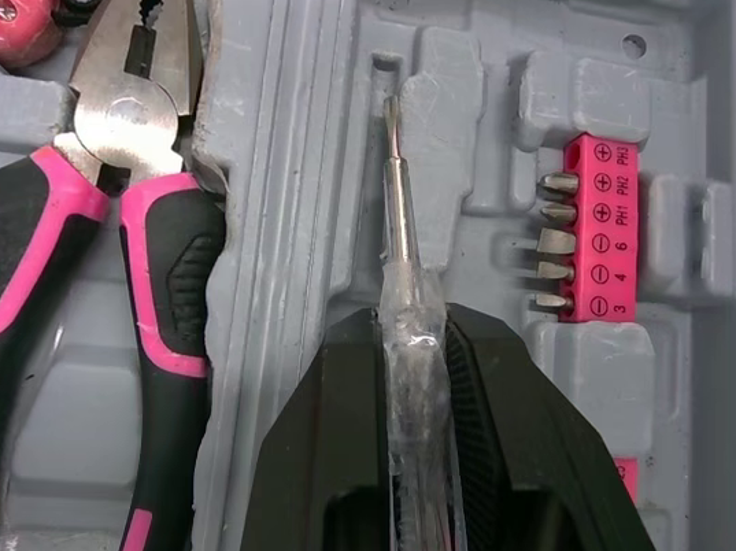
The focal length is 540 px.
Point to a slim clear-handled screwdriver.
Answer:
(403, 210)

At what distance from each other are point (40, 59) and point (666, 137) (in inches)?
6.28

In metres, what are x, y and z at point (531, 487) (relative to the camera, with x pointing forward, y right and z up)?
(0.060, 0.018, -0.024)

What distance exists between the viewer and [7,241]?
0.11m

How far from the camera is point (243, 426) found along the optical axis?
0.372 ft

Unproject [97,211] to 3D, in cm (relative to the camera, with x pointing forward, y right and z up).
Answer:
(11.7, -5.9, 1.4)

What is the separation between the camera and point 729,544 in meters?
0.13

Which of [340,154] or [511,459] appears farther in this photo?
[340,154]

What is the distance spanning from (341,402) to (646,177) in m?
0.11

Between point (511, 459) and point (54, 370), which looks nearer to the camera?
point (511, 459)

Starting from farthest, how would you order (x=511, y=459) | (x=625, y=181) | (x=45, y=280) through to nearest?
1. (x=625, y=181)
2. (x=45, y=280)
3. (x=511, y=459)

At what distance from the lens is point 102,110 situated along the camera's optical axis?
11.9 cm

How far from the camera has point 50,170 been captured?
11.2 cm

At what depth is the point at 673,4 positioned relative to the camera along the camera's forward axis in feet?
0.48

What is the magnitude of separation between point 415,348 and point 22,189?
0.09m

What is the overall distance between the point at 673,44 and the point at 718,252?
0.06 m

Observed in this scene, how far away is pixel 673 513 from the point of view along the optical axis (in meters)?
0.14

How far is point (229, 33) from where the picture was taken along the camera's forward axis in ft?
0.41
